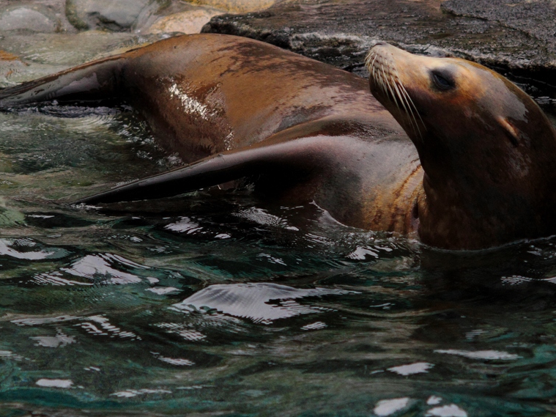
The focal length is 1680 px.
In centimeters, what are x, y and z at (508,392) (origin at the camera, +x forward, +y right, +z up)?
(345, 47, -38)

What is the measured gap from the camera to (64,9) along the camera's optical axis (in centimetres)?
1595

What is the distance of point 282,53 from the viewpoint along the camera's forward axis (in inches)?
378

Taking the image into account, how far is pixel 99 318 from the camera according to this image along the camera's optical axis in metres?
4.64

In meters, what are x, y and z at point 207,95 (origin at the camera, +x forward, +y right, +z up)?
(9.09, -0.38, 0.61)

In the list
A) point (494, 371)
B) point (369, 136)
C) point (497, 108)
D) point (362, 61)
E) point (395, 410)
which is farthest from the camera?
point (362, 61)

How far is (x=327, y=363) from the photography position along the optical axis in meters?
3.99

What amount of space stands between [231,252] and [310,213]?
902mm

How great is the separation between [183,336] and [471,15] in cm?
777

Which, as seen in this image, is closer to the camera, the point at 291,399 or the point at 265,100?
the point at 291,399

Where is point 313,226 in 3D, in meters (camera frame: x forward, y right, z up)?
(6.94, 0.15, -0.08)

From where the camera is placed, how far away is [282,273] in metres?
5.81

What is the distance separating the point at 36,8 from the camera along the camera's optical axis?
51.5ft

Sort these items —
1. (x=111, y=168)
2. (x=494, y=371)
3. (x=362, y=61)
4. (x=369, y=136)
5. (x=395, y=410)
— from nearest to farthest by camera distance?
(x=395, y=410) < (x=494, y=371) < (x=369, y=136) < (x=111, y=168) < (x=362, y=61)

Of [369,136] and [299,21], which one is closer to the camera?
[369,136]

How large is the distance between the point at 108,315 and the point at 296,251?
5.85 ft

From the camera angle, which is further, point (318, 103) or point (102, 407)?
point (318, 103)

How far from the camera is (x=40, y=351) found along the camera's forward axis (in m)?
4.04

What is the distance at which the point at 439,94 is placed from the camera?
6143 millimetres

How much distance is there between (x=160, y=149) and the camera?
9573 mm

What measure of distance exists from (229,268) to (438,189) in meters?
0.98

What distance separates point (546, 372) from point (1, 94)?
7624 mm

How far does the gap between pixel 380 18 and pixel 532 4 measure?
3.55ft
